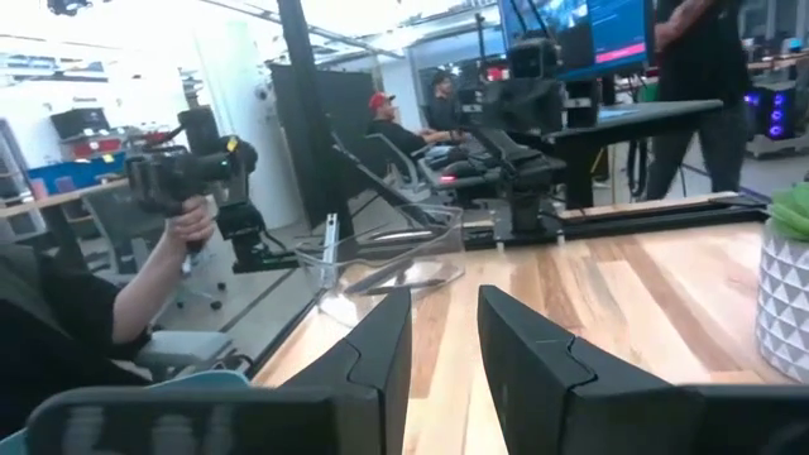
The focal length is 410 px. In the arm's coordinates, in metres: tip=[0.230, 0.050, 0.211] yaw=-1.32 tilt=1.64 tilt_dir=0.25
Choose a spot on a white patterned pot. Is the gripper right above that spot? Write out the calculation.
White patterned pot: pixel (781, 316)
Going straight down, the gripper lands: below the image
Gap right in the image ≈ 0.289 m
Gap up in the image ≈ 0.215 m
Image right, in the arm's axes = (cos(yaw), sin(yaw)) = (cos(-1.32), sin(-1.32)) = (0.248, -0.969)
Image up, in the arm's axes = (-sin(yaw), cos(yaw)) = (0.969, 0.248)
Move = gap right × image right + gap up × image up = 0.289 × (0.248, -0.969) + 0.215 × (0.969, 0.248) = (0.280, -0.227) m
Target = tip + move = (0.230, 0.050) + (0.280, -0.227) = (0.510, -0.177) m
Length of the move = √(0.280² + (-0.227)²) = 0.360 m
Lined up (within 0.02 m)? 0.360 ≥ 0.02, so no
